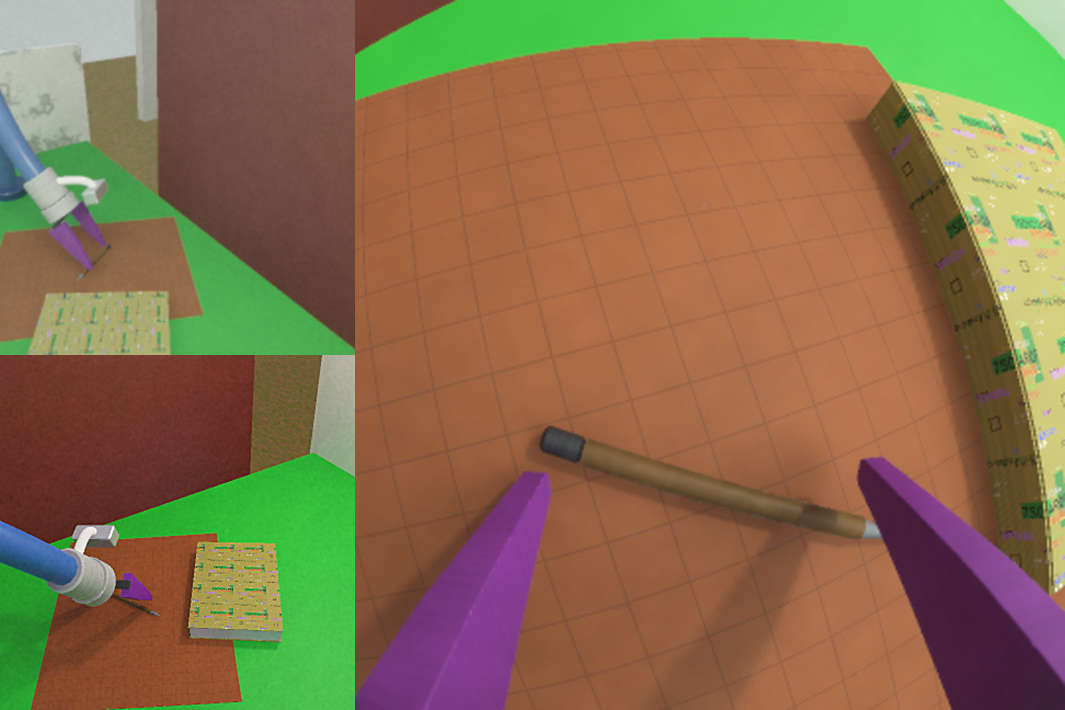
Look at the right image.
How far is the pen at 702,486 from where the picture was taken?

The depth is 11.2 centimeters.

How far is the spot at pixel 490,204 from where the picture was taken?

The depth is 12.5 centimeters.

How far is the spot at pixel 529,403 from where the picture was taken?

The depth is 11.3 centimeters.

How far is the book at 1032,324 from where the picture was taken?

The depth is 13.8 centimeters.

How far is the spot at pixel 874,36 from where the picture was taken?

The depth is 21.0 centimeters.

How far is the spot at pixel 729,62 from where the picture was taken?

The depth is 16.9 centimeters.

